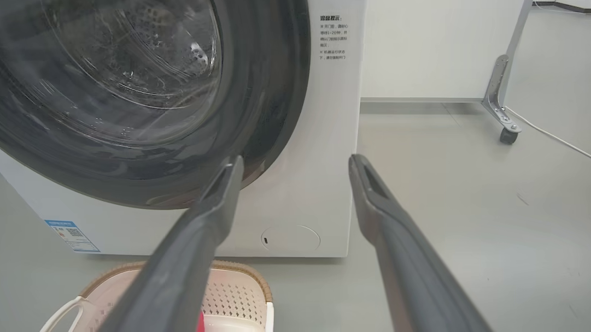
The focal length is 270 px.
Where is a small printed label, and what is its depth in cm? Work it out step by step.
Location: (335, 33)
Edges: (319, 36), (351, 36)
Span in pixels = 351 - 319 = 32 px
Physical span ≈ 3.6 cm
Depth = focal length × physical span / span in pixels = 270 × 3.6 / 32 = 30.4 cm
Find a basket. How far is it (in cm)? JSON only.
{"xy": [238, 305], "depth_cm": 45.2}
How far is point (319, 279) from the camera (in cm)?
56.1
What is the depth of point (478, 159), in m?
0.853
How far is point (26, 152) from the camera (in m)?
0.384
